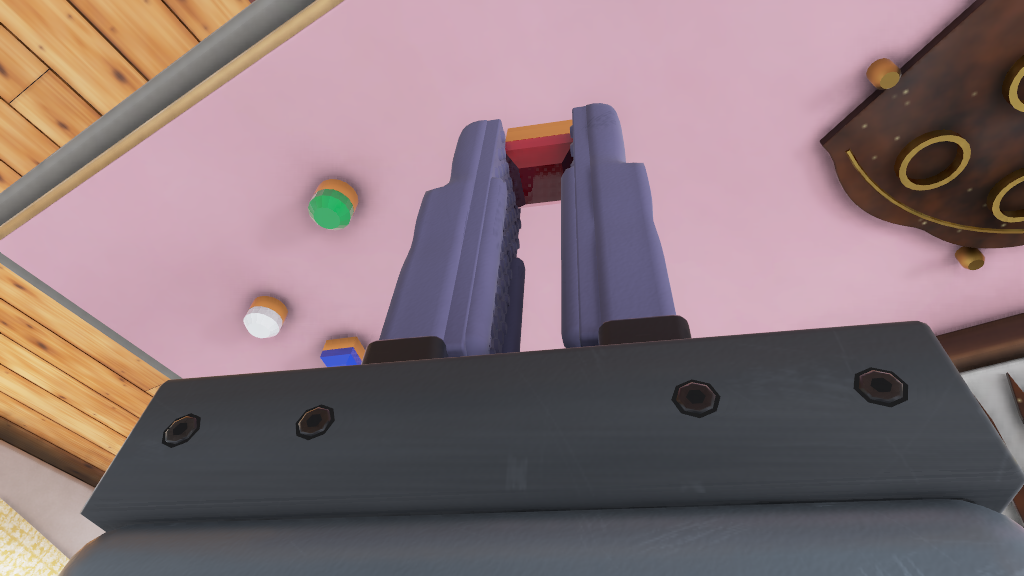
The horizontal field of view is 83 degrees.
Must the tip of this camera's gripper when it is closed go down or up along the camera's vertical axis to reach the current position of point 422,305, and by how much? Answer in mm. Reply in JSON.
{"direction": "down", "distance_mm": 35}

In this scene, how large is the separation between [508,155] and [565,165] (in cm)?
1.4

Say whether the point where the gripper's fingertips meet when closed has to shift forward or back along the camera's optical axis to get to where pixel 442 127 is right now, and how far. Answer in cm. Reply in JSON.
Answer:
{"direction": "forward", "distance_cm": 6.5}

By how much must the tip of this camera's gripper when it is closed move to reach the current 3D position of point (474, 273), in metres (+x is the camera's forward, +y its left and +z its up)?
(-0.050, 0.015, -0.030)

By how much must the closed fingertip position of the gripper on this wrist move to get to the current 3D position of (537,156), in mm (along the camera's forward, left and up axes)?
(-11, 2, -1)

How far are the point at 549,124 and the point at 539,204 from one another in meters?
0.020

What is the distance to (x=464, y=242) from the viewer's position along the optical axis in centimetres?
10.6

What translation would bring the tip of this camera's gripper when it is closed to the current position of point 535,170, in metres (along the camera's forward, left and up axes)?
(-0.010, 0.003, -0.004)

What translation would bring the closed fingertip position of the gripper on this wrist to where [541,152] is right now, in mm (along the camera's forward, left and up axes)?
(-11, 1, 0)

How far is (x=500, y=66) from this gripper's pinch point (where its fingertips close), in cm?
6.6

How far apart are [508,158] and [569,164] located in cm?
1.5

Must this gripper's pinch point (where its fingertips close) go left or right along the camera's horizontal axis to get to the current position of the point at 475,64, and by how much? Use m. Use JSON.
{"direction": "left", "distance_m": 0.021}

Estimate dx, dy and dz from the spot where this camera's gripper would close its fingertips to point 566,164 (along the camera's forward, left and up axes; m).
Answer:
(-0.011, -0.005, -0.003)

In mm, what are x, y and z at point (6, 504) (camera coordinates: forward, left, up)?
(1825, 1588, -680)

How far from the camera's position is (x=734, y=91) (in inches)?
7.83

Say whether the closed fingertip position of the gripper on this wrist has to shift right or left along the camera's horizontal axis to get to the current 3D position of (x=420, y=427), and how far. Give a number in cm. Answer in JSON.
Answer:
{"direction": "left", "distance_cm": 1.9}

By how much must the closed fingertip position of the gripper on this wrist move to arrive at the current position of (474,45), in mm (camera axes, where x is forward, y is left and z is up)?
(44, 21, 48)

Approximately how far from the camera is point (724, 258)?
0.248 metres

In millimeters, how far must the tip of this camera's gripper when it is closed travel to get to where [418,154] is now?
88

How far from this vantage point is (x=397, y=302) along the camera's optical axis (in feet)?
0.317
